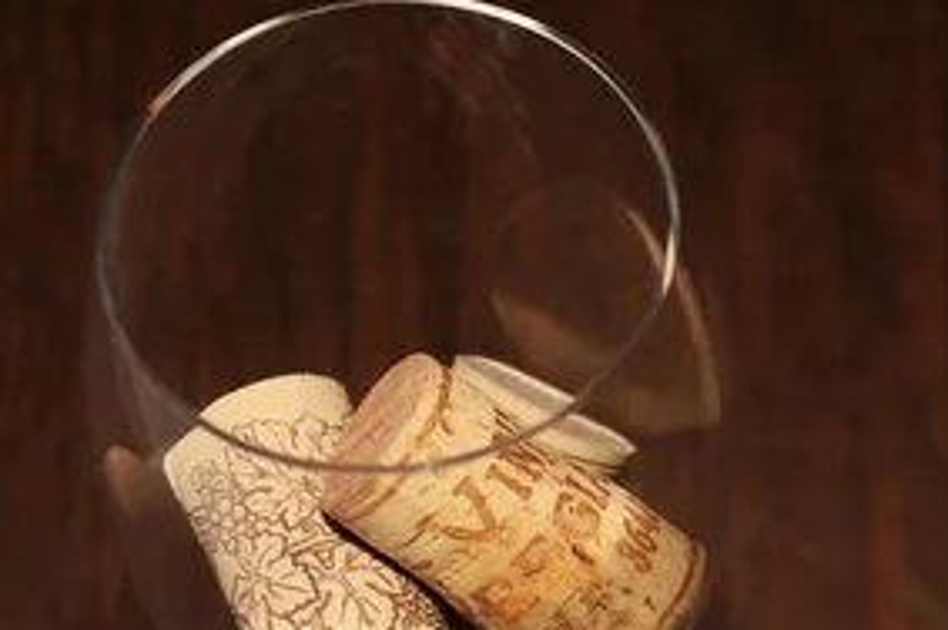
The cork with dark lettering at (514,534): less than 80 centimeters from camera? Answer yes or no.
Yes.

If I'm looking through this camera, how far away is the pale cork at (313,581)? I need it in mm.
500

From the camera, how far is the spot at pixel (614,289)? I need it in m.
0.534

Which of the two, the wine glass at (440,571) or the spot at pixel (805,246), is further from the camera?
spot at pixel (805,246)

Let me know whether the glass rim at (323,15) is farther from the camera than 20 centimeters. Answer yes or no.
Yes.

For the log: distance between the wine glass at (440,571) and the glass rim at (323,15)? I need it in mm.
77

